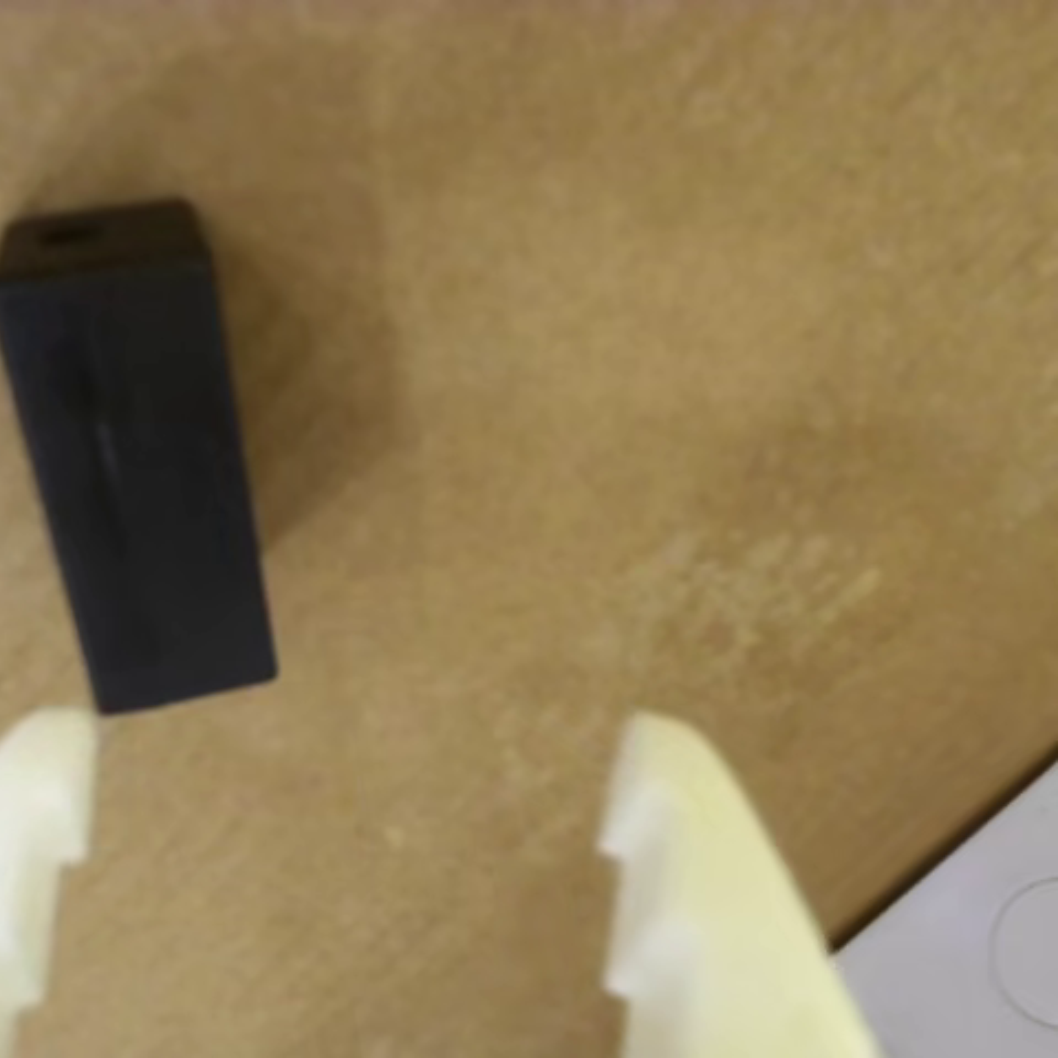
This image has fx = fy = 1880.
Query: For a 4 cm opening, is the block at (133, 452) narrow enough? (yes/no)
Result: yes
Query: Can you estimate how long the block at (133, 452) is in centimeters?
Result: 4 cm
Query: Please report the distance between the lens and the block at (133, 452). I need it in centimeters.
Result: 15 cm
